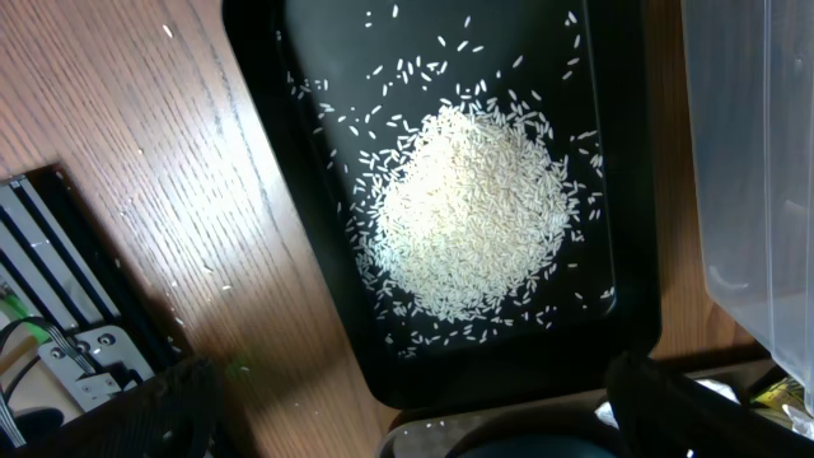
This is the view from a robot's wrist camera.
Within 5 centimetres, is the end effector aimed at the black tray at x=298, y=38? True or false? false
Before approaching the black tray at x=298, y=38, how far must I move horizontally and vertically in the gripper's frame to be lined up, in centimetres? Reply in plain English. The gripper should go 6.1 centimetres left and 6.7 centimetres up.
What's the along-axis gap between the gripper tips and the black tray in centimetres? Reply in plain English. I'd say 17.8 centimetres.
